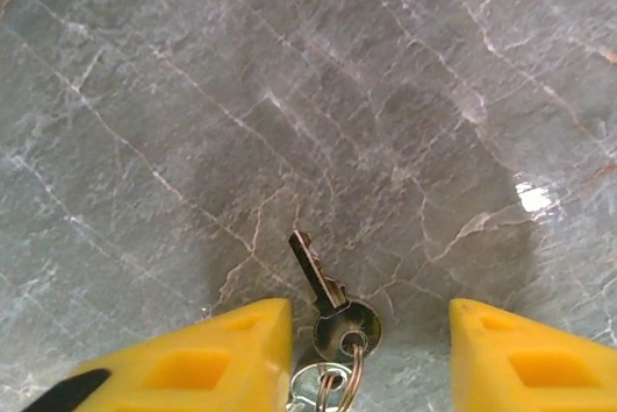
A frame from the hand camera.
In the end effector's frame, the key at x=321, y=283's up/down displacement from the approach line is 10 millimeters up.
The horizontal offset in the image from the tool tip to the key at x=321, y=283 is 10 millimeters left.
Looking through the camera, the key at x=321, y=283 is about 90 millimeters away.
